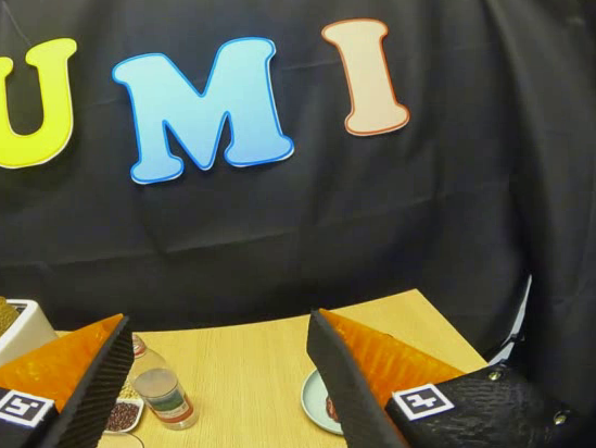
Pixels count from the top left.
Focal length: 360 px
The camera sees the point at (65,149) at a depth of 24 inches.
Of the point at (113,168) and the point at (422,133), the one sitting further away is the point at (422,133).
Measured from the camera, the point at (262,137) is 27 inches away.
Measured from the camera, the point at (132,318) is 29 inches away.
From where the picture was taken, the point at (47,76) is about 21 inches away.
